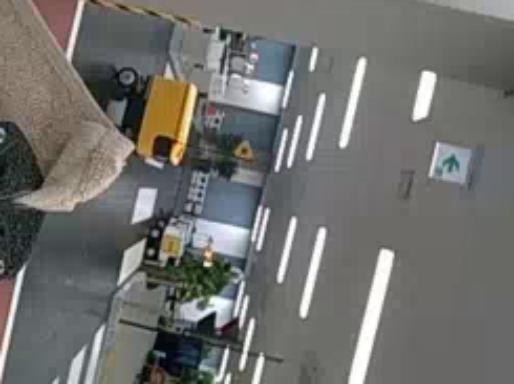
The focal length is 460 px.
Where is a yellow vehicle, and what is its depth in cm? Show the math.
Position in the image: (162, 99)
Edges: (143, 156), (159, 78)
Size in pixels = √((159 - 143)² + (156 - 78)²) = 80 px
Physical size ≈ 71.2 cm
Distance = focal length · physical size / size in pixels = 460 · 71.2 / 80 = 409.4 cm
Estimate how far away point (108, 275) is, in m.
5.833
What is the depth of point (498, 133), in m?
2.736
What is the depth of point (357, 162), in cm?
560.0
